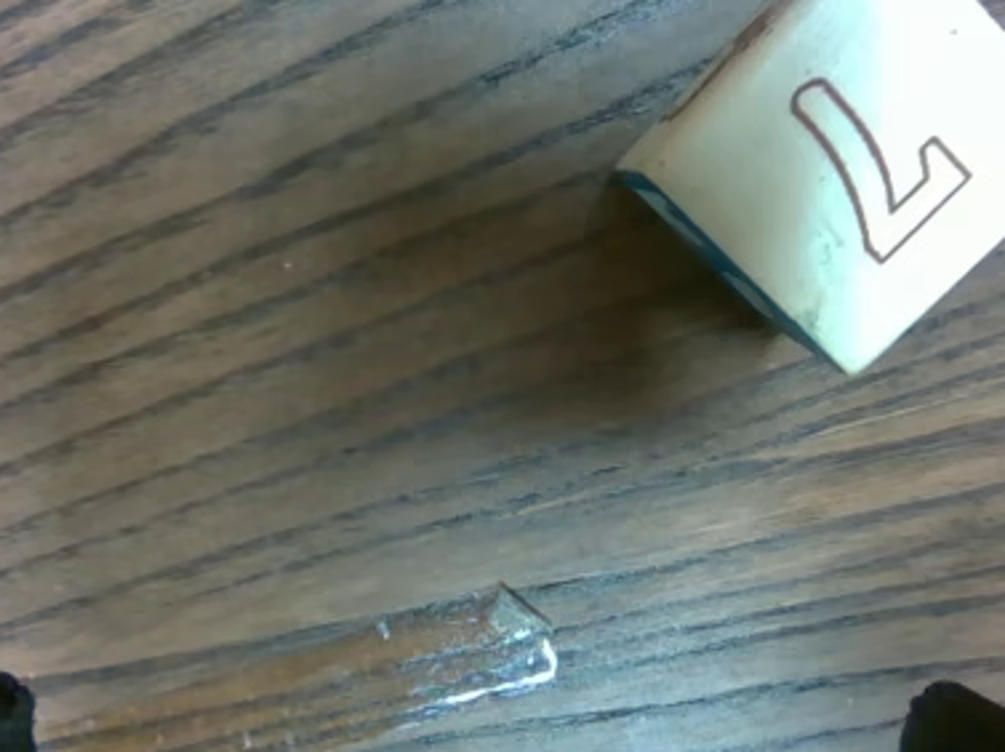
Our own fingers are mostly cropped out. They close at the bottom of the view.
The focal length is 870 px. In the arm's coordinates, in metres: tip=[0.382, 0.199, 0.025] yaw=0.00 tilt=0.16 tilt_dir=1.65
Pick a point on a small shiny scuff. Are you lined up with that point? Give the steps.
Small shiny scuff: pixel (475, 657)
Where the gripper would land: (493, 593)
Error right in the picture ≈ -0.003 m
Error up in the picture ≈ -0.011 m
Picture right, in the arm's axes = (cos(yaw), sin(yaw)) = (cos(0.00), sin(0.00)) = (1.000, 0.000)
Picture up, in the arm's axes = (-sin(yaw), cos(yaw)) = (0.000, 1.000)
Move = error right × picture right + error up × picture up = -0.003 × (1.000, 0.000) + (-0.011) × (0.000, 1.000) = (-0.003, -0.011) m
Goal = tip + move = (0.382, 0.199) + (-0.003, -0.011) = (0.379, 0.188) m
Distance to move = √((-0.003)² + (-0.011)²) = 0.011 m
Lined up (within 0.02 m)? 0.011 < 0.02, so yes
